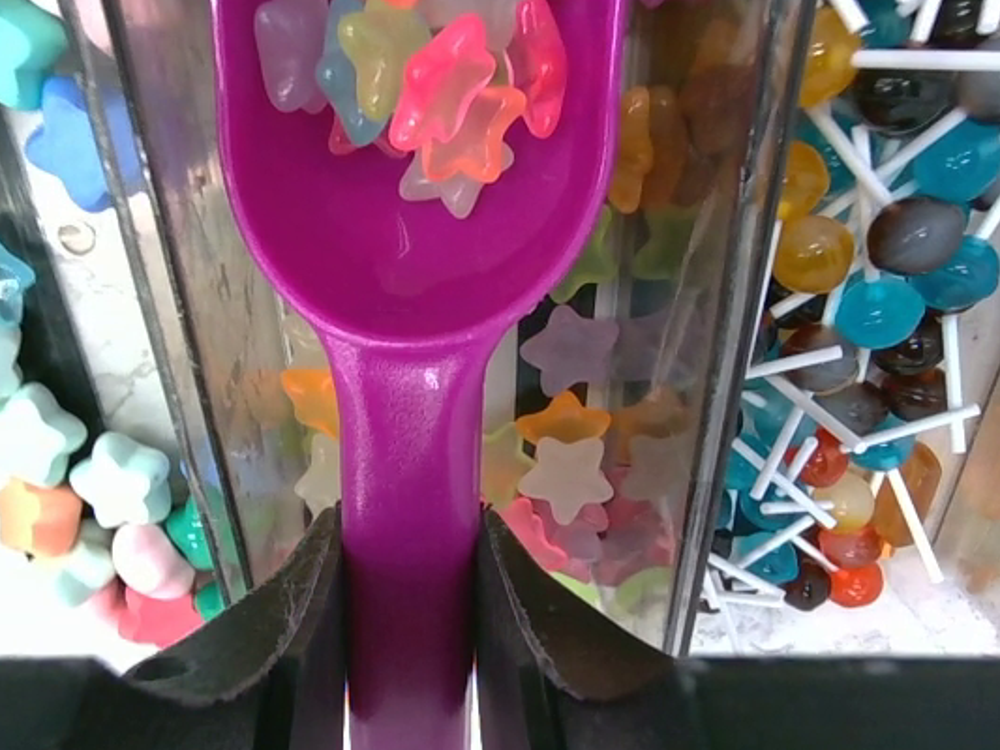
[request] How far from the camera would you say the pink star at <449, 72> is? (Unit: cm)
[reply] 9.8 cm.
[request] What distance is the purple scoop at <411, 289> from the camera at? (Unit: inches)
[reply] 4.2 in.
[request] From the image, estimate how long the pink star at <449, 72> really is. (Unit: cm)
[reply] 1.9 cm.
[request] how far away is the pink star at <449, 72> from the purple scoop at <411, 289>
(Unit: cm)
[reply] 3.0 cm.
